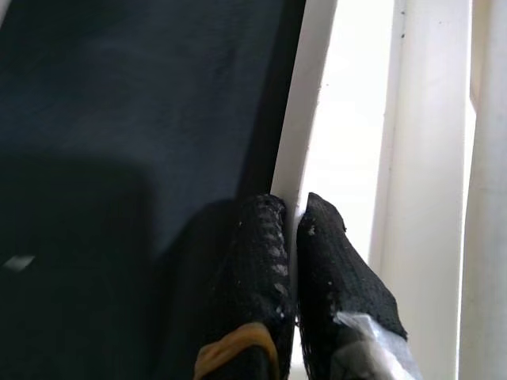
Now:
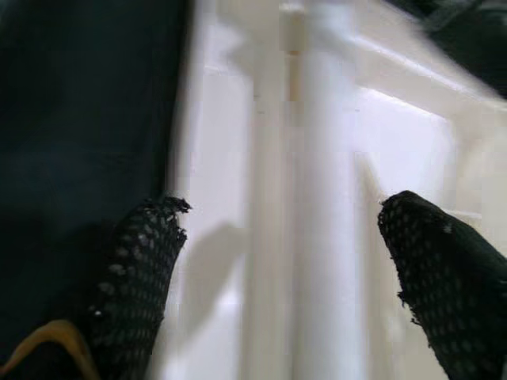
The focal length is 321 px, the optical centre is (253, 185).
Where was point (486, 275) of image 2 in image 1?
on the gripper
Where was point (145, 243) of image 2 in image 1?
on the gripper
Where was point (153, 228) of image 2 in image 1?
on the gripper
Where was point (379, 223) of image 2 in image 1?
on the gripper
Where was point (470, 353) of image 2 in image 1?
on the gripper
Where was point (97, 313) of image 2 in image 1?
on the gripper
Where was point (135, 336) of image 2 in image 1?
on the gripper
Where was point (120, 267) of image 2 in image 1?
on the gripper
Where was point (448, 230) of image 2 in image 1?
on the gripper
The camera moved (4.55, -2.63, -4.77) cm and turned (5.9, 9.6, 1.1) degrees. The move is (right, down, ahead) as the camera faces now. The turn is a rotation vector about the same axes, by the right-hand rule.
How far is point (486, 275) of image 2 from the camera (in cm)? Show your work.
In image 1: it moves with the camera, so can't triangulate
Depth by eye ≈ 6.1 cm
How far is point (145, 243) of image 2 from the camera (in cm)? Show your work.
In image 1: it moves with the camera, so can't triangulate
Depth by eye ≈ 7.3 cm
